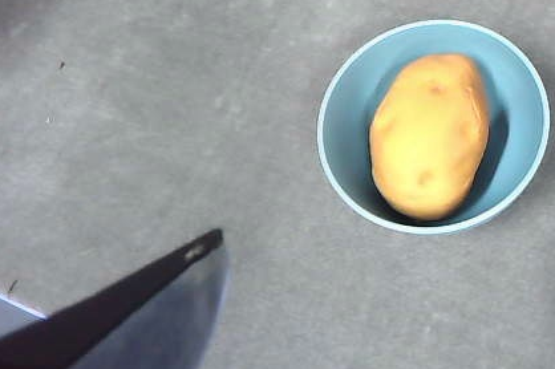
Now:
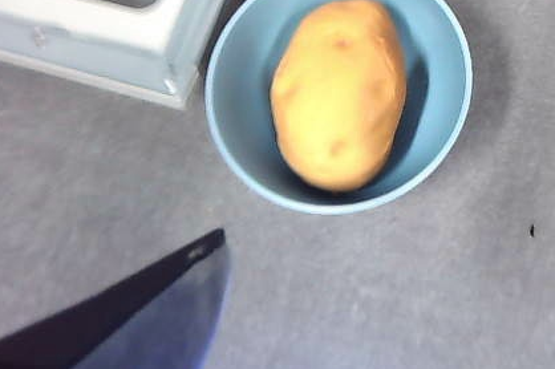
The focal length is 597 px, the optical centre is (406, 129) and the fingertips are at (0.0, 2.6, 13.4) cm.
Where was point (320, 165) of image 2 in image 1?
[408, 192]
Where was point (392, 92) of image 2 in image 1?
[476, 135]
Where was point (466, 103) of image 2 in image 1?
[541, 151]
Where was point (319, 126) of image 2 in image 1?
[410, 158]
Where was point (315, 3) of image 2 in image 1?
[414, 56]
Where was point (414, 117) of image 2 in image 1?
[494, 160]
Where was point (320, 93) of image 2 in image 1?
[414, 130]
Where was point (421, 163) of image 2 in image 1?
[496, 199]
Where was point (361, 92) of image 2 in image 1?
[449, 131]
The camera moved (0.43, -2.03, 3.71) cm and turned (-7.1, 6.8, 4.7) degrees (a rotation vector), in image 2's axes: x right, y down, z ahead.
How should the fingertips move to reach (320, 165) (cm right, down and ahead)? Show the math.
Same point in image 1: (408, 192)
Lens distortion: small
Corrected for the turn = (408, 192) rotated by (7.1, -6.8, -4.7) degrees = (339, 120)
Disparity in y = 120 - 165 = -45 px
Pixels from centre = 120 - 129 = -9 px
Depth = (focal length * move down - pixels from centre * move ahead) / disparity = (597 * (-2.03) - (-9) * 3.71) / (-45) = (-1211.91 - (-33.39)) / (-45) = -1178.52 / (-45) = 26.2 cm
Right of the camera = (x - centre x) * depth / focal length = (320 - 406) * 26.2 / 597 = -3.8 cm
Down from the camera = (y - centre y) * depth / focal length = (165 - 129) * 26.2 / 597 = 1.6 cm
Offset = (right, down, depth) - fingertips = (-3.8, 1.6, 26.2) - (0.0, 2.6, 13.4) = (-3.8, -1.0, 12.8) cm
Between the fingers? no
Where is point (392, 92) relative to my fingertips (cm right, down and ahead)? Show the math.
Same point in image 1: (476, 135)
Lens distortion: small
Corrected for the turn = (476, 135) rotated by (7.1, -6.8, -4.7) degrees = (402, 58)
Disparity in y = 58 - 92 = -34 px
Pixels from centre = 58 - 129 = -71 px
Depth = (focal length * move down - pixels from centre * move ahead) / disparity = (597 * (-2.03) - (-71) * 3.71) / (-34) = (-1211.91 - (-263.41)) / (-34) = -948.5 / (-34) = 27.9 cm
Right of the camera = (x - centre x) * depth / focal length = (392 - 406) * 27.9 / 597 = -0.7 cm
Down from the camera = (y - centre y) * depth / focal length = (92 - 129) * 27.9 / 597 = -1.7 cm
Offset = (right, down, depth) - fingertips = (-0.7, -1.7, 27.9) - (0.0, 2.6, 13.4) = (-0.7, -4.3, 14.5) cm
Between the fingers? no
